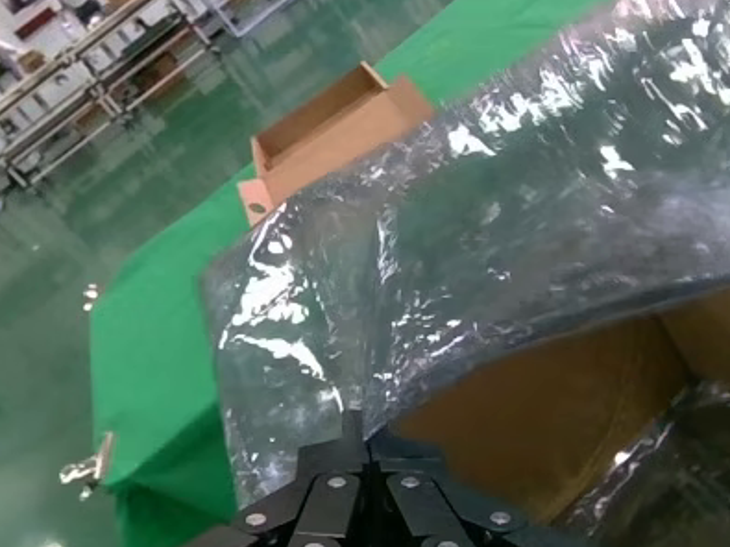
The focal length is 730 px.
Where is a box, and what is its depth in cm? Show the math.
Pixel: (361, 115)
Endpoints: (240, 194), (409, 82)
Span in the image = √((409 − 240)² + (194 − 82)²) = 203 px
Actual span ≈ 29.5 cm
Distance from the camera = focal length × actual span ÷ span in the image = 730 × 29.5 ÷ 203 = 106.1 cm
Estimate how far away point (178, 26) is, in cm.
670.3
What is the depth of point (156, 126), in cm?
604.2
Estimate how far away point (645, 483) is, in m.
0.381
